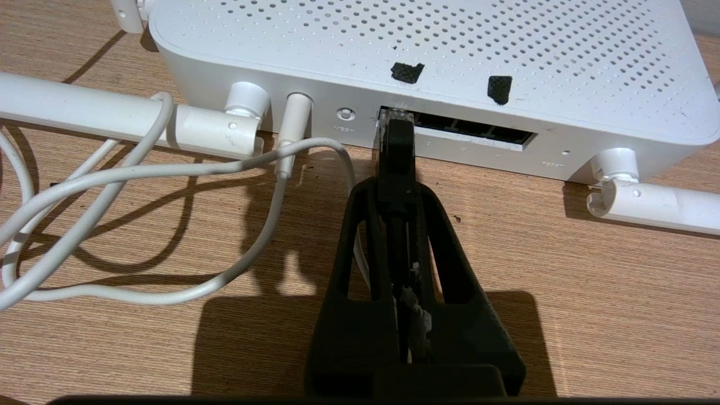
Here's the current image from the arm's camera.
**Question:** Report the depth value at the point at (635, 307). Use cm.
**Answer:** Looks like 12.5 cm.

**Question:** Report the depth value at the point at (532, 219). Use cm.
**Answer:** Looks like 13.5 cm.

**Question:** Report the depth value at the point at (163, 274). Use cm.
**Answer:** Looks like 11.2 cm.

**Question:** Report the depth value at the point at (347, 26). Use cm.
**Answer:** Looks like 11.9 cm.

**Question:** Report the depth value at the point at (396, 32). Use cm.
**Answer:** Looks like 12.1 cm.

